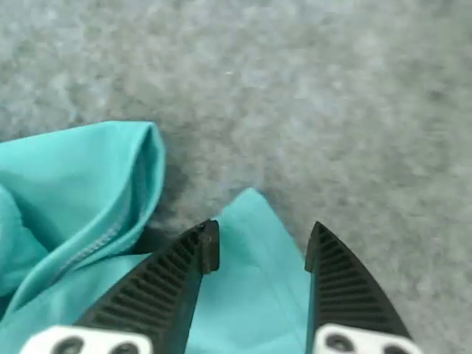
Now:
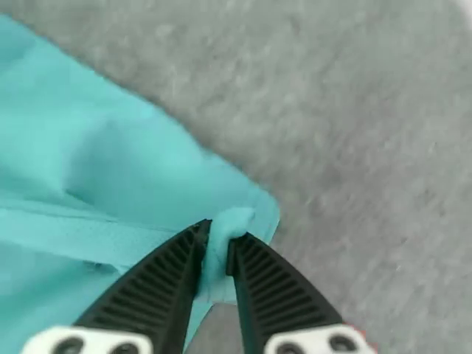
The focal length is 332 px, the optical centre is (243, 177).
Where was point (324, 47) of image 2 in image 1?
out of view
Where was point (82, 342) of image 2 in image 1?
on the gripper
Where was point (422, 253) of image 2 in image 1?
out of view
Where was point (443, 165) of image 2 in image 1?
out of view
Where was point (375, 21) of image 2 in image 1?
out of view
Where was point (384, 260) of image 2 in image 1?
out of view
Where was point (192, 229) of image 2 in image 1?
on the gripper
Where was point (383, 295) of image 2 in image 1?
out of view
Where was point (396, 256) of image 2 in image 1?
out of view
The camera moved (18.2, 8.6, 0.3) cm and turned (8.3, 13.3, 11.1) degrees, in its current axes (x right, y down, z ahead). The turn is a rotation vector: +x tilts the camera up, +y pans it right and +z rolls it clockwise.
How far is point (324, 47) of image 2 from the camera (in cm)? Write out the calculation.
Match in image 1: out of view, so can't triangulate
Depth by eye ≈ 19.8 cm
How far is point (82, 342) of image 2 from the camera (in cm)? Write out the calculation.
Match in image 1: it moves with the camera, so can't triangulate
Depth by eye ≈ 7.2 cm
